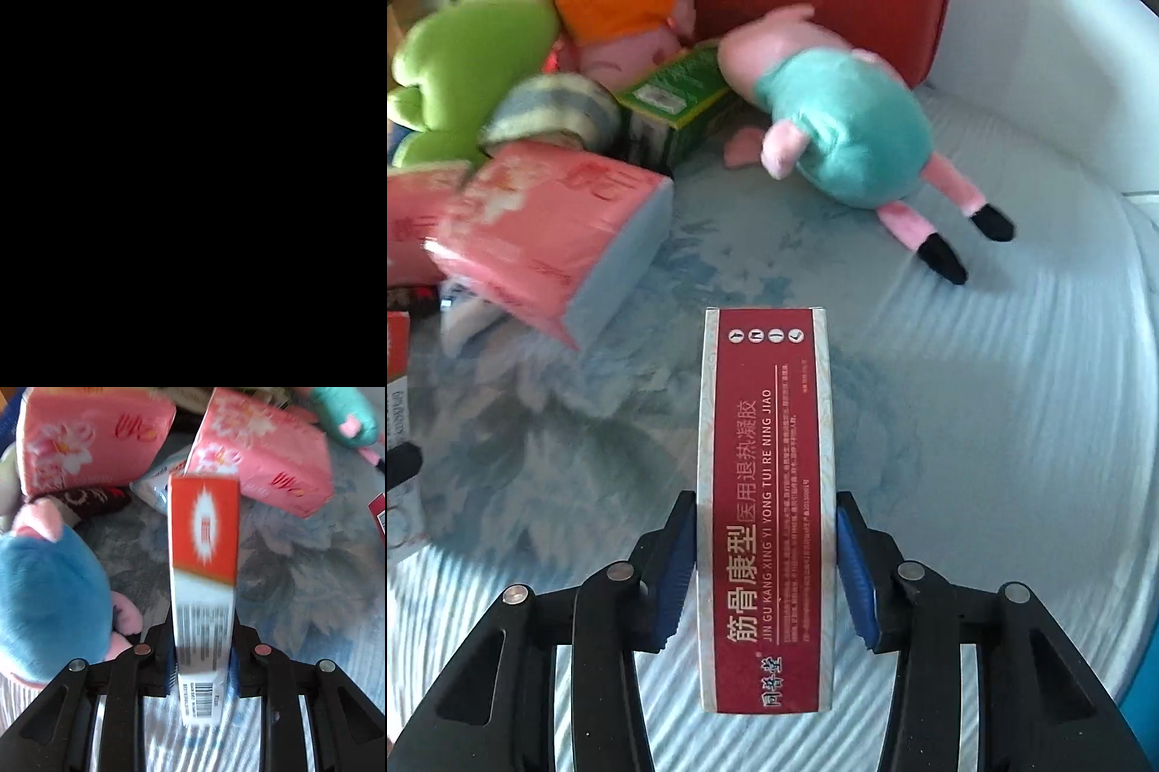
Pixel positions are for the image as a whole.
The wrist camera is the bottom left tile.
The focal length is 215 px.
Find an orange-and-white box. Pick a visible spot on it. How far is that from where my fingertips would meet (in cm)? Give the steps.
Where the fingertips would meet: at (199, 610), depth ≈ 13.1 cm
Orange-and-white box: at (202, 562), depth ≈ 7.0 cm
Forward = object depth - fingertip depth = 7.0 - 13.1 = -6.1 cm
Right of the fingertips ≈ 0.1 cm
Down from the fingertips ≈ -3.2 cm
Distance = sqrt(forward^2 + right^2 + down^2) = sqrt((-6.1)^2 + 0.1^2 + (-3.2)^2) = 6.9 cm
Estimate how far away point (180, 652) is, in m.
0.08
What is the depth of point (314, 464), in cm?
14.4
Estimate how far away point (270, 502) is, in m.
0.17
